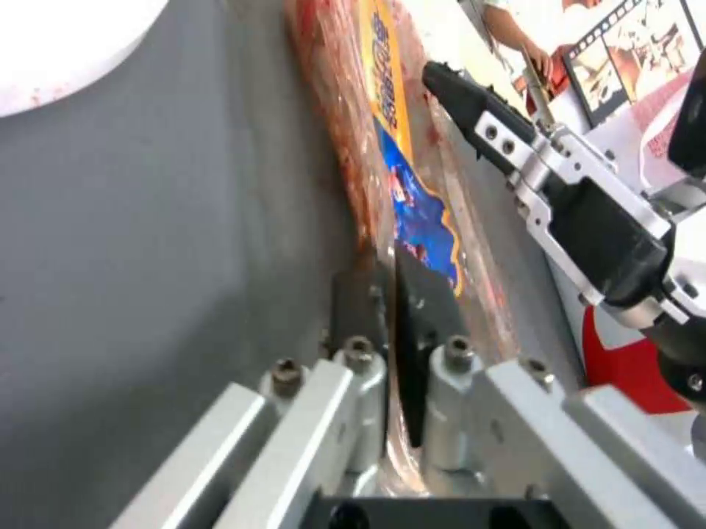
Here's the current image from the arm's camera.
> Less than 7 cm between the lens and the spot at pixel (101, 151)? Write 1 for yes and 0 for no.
0
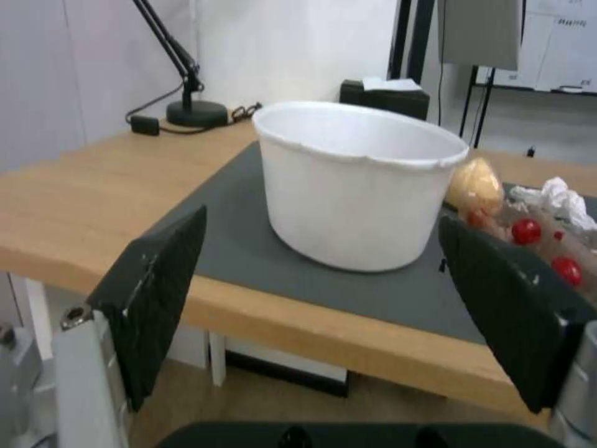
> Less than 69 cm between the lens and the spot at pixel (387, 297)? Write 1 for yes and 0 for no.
1
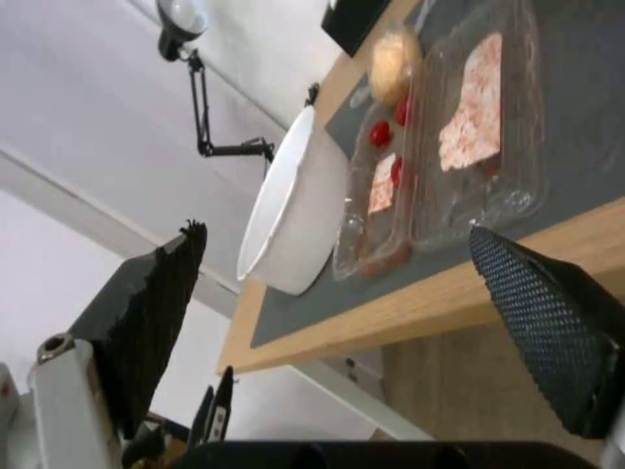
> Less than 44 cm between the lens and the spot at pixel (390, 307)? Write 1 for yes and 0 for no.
1
